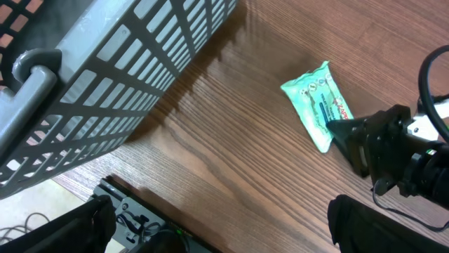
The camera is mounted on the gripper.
(1) Is the robot's tool lined up with the grey plastic lattice basket at column 85, row 90, allowing 5cm of error? True or false?
Solution: False.
(2) Q: lateral offset of the wipes pack at column 312, row 91 from the end effector's fingertips. Tell me briefly.
Solution: 13.2cm right, more or less.
(3) how far ahead along the gripper direction is the grey plastic lattice basket at column 85, row 90
Tell me briefly.
Solution: Approximately 7.6cm.
(4) How much reach is still needed along the approach axis to get level with the wipes pack at column 312, row 91? Tell me briefly.
Solution: 26.2cm ahead.
